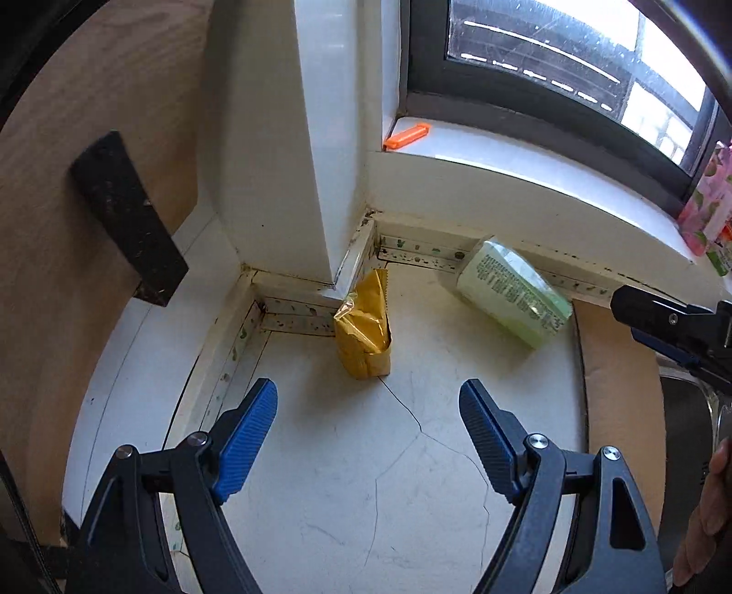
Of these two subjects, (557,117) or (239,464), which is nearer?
(239,464)

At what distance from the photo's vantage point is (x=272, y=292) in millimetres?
247

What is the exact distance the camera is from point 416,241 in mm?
292

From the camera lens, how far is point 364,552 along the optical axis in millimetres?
155

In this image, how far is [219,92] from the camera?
100 mm

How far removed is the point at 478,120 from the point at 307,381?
13.51 inches

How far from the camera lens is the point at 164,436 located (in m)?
0.161

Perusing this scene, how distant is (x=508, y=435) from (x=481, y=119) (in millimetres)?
338

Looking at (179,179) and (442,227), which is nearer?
(179,179)

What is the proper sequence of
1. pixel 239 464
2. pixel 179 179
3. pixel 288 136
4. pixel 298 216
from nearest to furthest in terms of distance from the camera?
pixel 239 464
pixel 179 179
pixel 288 136
pixel 298 216

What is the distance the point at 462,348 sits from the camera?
0.247 m

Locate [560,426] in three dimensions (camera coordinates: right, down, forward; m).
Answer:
(0.182, 0.109, 0.199)

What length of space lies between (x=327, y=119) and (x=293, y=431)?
0.226 m

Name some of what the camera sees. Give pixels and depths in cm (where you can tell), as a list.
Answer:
- pink floral pack [706,205]
- green can [514,290]: 21.4 cm
- wooden cabinet [92,228]
- window sill [525,160]
- orange clip [406,136]: 23.0 cm
- crumpled yellow wrapper [363,327]: 20.5 cm

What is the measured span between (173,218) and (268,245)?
0.100 meters

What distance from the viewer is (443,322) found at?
26.2cm

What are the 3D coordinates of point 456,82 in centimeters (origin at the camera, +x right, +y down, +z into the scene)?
(11.4, -28.2, 25.0)

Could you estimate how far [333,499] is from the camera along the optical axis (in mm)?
180
